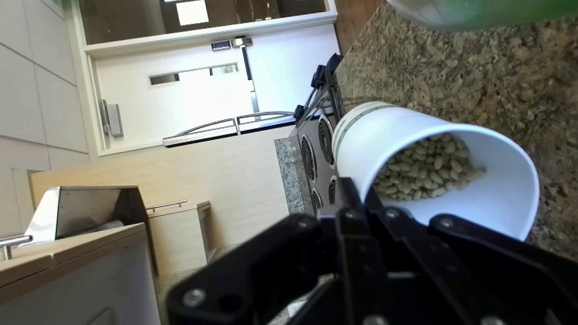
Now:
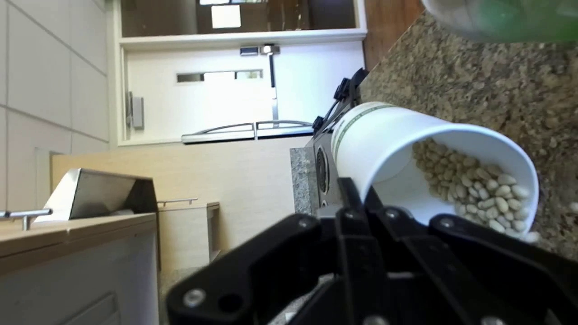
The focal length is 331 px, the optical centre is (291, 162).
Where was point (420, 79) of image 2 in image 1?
[393, 60]
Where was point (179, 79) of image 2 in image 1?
[152, 82]
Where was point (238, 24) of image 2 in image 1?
[206, 19]
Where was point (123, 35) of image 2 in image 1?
[88, 42]
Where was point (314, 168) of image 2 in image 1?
[300, 157]
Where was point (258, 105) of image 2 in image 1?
[237, 99]
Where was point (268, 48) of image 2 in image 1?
[240, 40]
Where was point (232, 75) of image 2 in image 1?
[207, 71]
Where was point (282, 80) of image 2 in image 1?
[258, 72]
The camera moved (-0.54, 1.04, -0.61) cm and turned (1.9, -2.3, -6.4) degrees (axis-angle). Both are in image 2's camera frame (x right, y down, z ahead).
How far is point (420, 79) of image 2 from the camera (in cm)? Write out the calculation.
Same point in image 1: (393, 60)
Lens distortion: small
With the camera's turn undone = (393, 60) rotated by (-1.9, 2.3, 6.4) degrees = (417, 83)
Parallax in y = 83 - 79 = 4 px, too small to triangulate
Depth by eye: about 58.1 cm
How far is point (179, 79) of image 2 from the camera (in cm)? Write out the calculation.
Same point in image 1: (152, 82)
Lens distortion: small
With the camera's turn undone = (152, 82) rotated by (-1.9, 2.3, 6.4) degrees = (177, 81)
Parallax in x = 177 - 179 = -2 px, too small to triangulate
Depth by eye: about 275.9 cm
